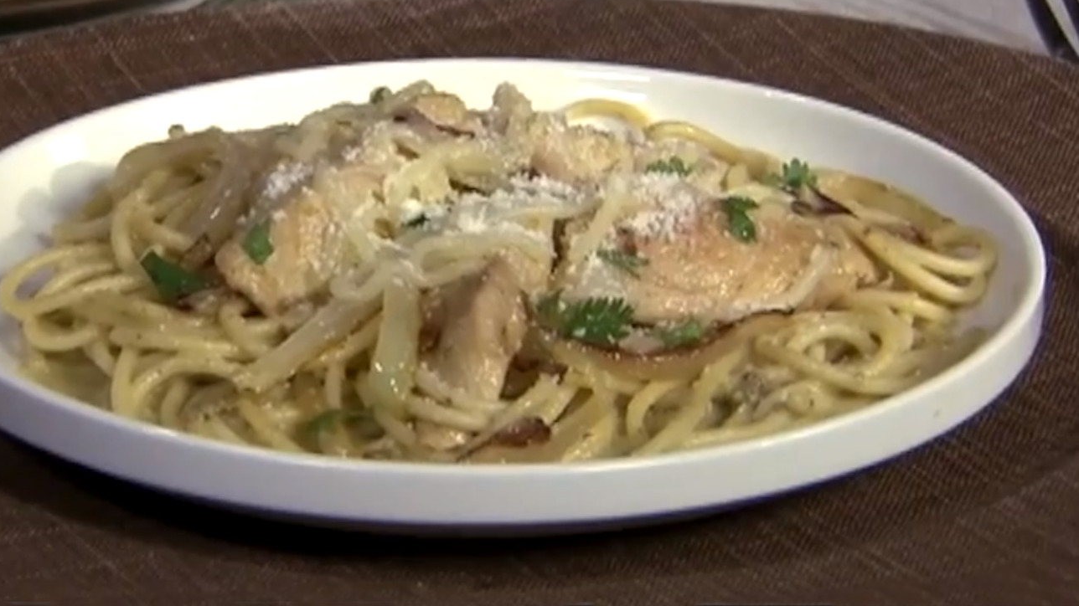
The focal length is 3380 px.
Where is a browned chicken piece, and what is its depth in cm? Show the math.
Location: (725, 267)
Endpoints: (569, 279), (868, 259)
Span in pixels = √((868 - 569)² + (279 - 259)²) = 300 px
True span ≈ 7.3 cm
Depth = focal length × true span / span in pixels = 3380 × 7.3 / 300 = 82.2 cm
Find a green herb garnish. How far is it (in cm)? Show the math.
Location: (586, 319)
Endpoints: (536, 312), (632, 324)
Span in pixels = √((632 - 536)² + (324 - 312)²) = 97 px
True span ≈ 2.3 cm
Depth = focal length × true span / span in pixels = 3380 × 2.3 / 97 = 80.1 cm
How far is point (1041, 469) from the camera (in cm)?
76.1
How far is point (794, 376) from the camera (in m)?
0.808
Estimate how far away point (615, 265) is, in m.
0.814
